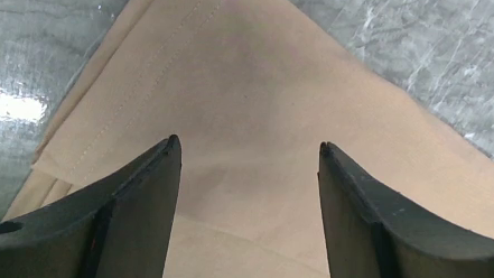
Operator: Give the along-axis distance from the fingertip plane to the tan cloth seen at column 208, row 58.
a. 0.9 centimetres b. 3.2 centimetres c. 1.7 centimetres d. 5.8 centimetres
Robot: d
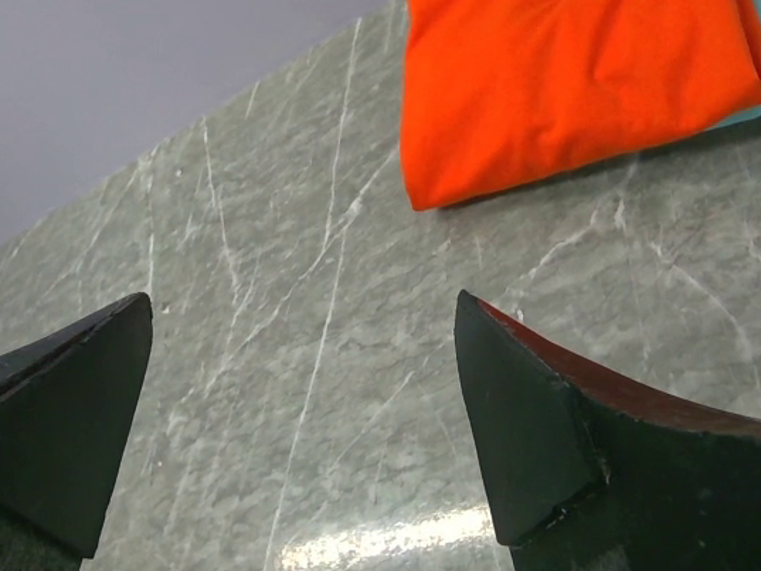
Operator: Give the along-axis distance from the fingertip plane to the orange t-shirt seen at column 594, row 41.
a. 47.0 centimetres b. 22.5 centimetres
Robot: b
